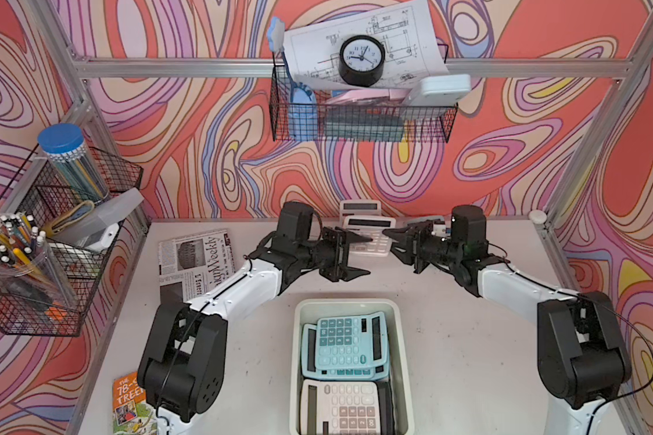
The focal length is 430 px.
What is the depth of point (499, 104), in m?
1.01
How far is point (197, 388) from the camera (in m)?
0.52
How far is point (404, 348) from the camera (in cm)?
81.5
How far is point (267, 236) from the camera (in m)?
0.76
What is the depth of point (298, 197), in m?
1.21
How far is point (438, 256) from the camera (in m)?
0.84
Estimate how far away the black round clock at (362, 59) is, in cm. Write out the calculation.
Endpoints: (339, 59), (385, 59)
Physical span ≈ 8.6 cm
Span in the image = 385 − 339 = 46 px
Depth = focal length × physical span ÷ span in the image = 430 × 8.6 ÷ 46 = 80.4 cm
